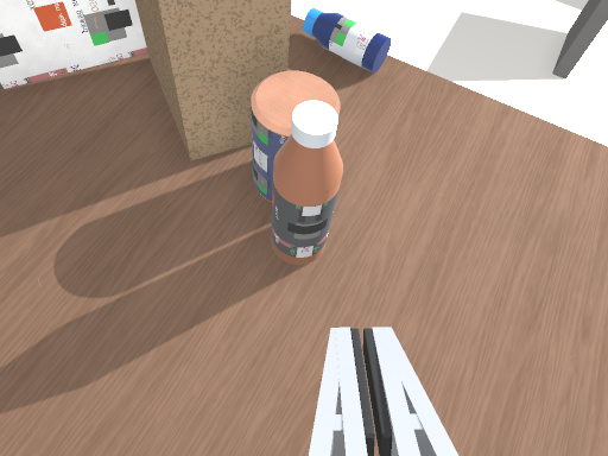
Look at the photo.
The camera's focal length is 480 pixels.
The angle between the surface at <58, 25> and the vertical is 0°.
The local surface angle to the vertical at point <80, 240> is 90°.
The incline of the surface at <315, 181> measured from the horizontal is 69°.
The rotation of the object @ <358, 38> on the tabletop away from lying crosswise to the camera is 33°.
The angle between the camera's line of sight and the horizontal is 59°.
